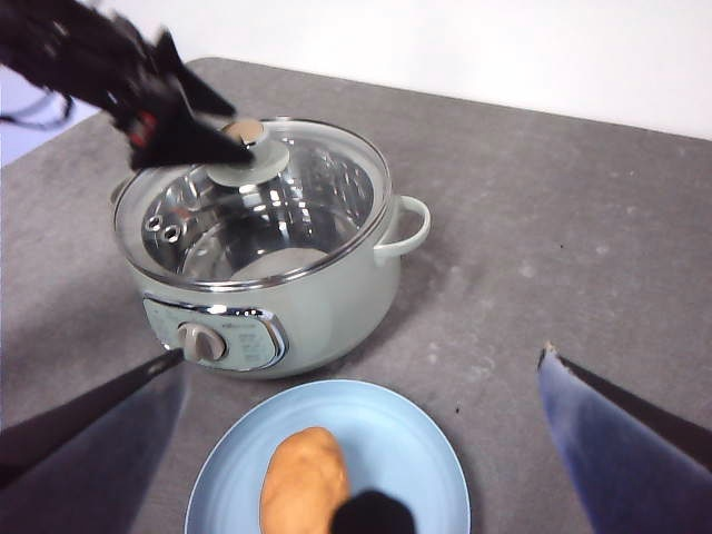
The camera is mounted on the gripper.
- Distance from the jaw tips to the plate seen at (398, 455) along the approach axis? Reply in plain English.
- Projected onto the approach axis, the distance from the fingertips to the plate seen at (398, 455) comes to 7.9 inches.
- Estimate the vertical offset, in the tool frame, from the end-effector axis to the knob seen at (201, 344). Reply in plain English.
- The up/down offset of the knob seen at (201, 344) from the tool axis, in the gripper's frame, is 4.9 inches down.
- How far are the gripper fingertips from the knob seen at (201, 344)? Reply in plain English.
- From the fingertips, the distance to the knob seen at (201, 344) comes to 11.2 inches.
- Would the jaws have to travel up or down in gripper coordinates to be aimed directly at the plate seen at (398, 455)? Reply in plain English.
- For pointing at the plate seen at (398, 455), the required vertical shift in the gripper's frame is down.
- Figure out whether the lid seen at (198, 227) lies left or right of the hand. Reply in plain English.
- For alignment with the lid seen at (198, 227), the direction of travel is left.
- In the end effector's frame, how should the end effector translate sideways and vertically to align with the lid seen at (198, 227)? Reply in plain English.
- To center the lid seen at (198, 227) on the tool axis, the gripper moves 6.4 inches left and 2.8 inches down.
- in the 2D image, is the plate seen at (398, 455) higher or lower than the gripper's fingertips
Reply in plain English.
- The plate seen at (398, 455) is lower in the 2D image.
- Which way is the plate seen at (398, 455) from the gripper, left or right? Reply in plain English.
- With the gripper as reference, the plate seen at (398, 455) sits to the right.
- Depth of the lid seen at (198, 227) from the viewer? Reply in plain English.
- Looking through the camera, the lid seen at (198, 227) is about 19.3 inches away.
